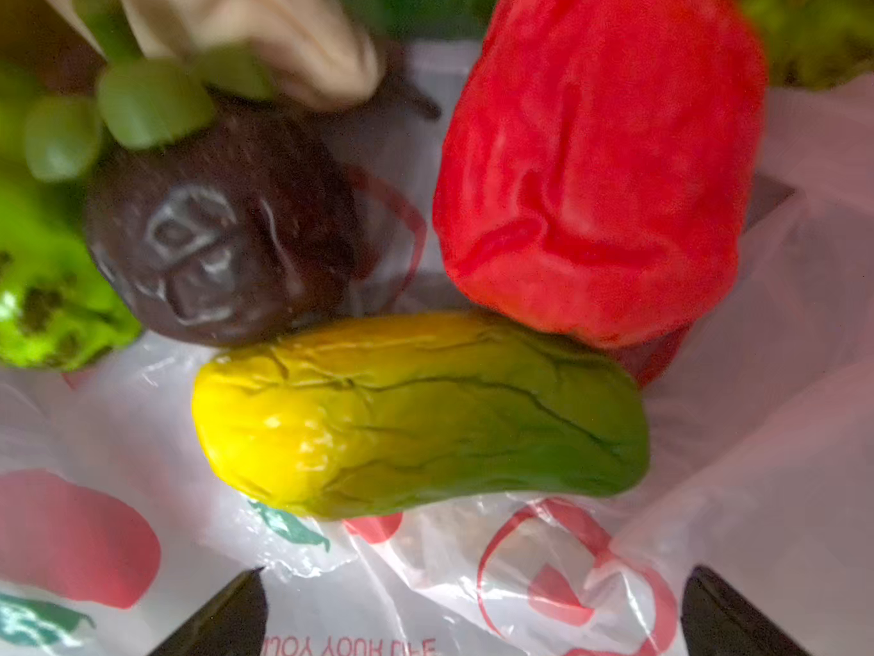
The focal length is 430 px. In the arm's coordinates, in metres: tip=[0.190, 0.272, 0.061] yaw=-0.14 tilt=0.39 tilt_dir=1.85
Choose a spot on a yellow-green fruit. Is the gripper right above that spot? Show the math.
Yellow-green fruit: pixel (376, 415)
Going straight down, the gripper lands at: (487, 497)
Gap right in the picture ≈ -0.021 m
Gap up in the picture ≈ 0.034 m
Picture right, in the arm's axes = (cos(yaw), sin(yaw)) = (cos(-0.14), sin(-0.14)) = (0.990, -0.140)
Picture up, in the arm's axes = (-sin(yaw), cos(yaw)) = (0.140, 0.990)
Move = gap right × picture right + gap up × picture up = -0.021 × (0.990, -0.140) + 0.034 × (0.140, 0.990) = (-0.016, 0.037) m
Target = tip + move = (0.190, 0.272) + (-0.016, 0.037) = (0.174, 0.309) m
Length of the move = √((-0.016)² + 0.037²) = 0.040 m
Lined up (within 0.02 m)? 0.040 ≥ 0.02, so no
